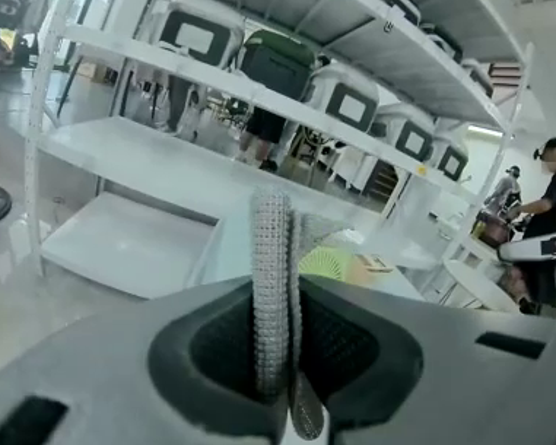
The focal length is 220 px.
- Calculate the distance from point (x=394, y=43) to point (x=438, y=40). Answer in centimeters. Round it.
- 17 centimetres.
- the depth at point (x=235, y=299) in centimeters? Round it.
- 9 centimetres.
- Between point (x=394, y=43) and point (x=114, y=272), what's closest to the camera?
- Point (x=394, y=43).
